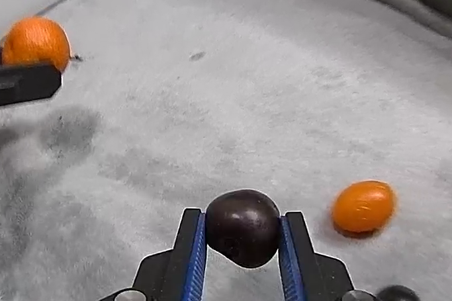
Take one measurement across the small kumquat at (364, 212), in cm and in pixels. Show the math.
Physical size ≈ 2.3 cm
Edges: (361, 181), (366, 233)
Size in the image = √((366 − 361)² + (233 − 181)²) = 52 px
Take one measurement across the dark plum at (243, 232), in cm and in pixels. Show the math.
Physical size ≈ 2.4 cm
Edges: (243, 189), (243, 267)
Size in the image = 267 − 189 = 78 px
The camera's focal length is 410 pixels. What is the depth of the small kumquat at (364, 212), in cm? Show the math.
Depth = focal length × physical size ÷ size in the image = 410 × 2.3 ÷ 52 = 18.1 cm
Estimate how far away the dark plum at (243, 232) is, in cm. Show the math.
Depth = focal length × physical size ÷ size in the image = 410 × 2.4 ÷ 78 = 12.6 cm
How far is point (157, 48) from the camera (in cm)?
28.6
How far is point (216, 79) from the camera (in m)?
0.258
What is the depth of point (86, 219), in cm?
19.4
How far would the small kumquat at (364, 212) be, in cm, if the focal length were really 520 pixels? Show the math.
Depth = focal length × physical size ÷ size in the image = 520 × 2.3 ÷ 52 = 23.0 cm
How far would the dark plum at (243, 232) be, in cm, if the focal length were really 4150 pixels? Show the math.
Depth = focal length × physical size ÷ size in the image = 4150 × 2.4 ÷ 78 = 127.7 cm
